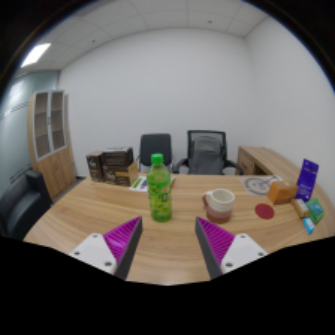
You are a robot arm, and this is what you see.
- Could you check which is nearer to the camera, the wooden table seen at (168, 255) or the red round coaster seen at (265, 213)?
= wooden table
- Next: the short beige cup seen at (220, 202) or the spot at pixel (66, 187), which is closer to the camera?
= short beige cup seen at (220, 202)
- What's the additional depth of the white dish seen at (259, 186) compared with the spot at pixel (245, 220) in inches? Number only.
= 7.3
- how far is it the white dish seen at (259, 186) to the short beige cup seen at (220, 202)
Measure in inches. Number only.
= 15.1
